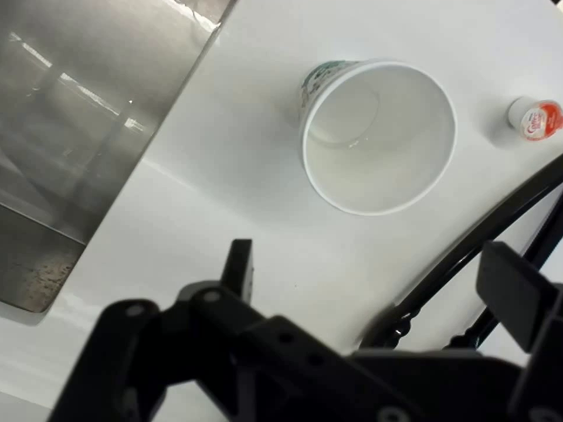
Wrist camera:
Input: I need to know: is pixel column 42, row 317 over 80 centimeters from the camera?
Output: No.
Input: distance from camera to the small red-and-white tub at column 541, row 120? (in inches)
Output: 13.7 inches.
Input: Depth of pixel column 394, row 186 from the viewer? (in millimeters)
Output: 283 millimeters.
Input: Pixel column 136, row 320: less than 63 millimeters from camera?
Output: No.
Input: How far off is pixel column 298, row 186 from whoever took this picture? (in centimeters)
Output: 38.1 centimeters.
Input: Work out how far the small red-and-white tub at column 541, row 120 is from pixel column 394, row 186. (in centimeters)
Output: 16.1 centimeters.
